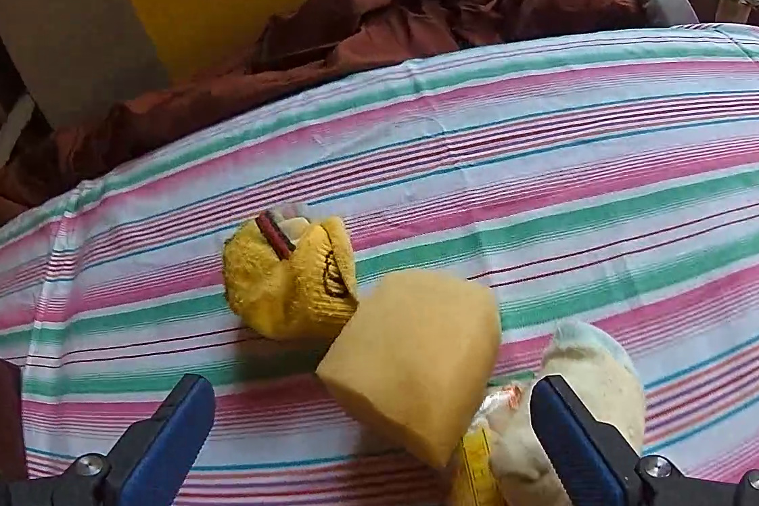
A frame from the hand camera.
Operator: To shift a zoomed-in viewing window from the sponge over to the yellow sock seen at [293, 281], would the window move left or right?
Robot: left
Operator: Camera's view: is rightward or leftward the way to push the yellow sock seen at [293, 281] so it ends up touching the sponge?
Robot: rightward
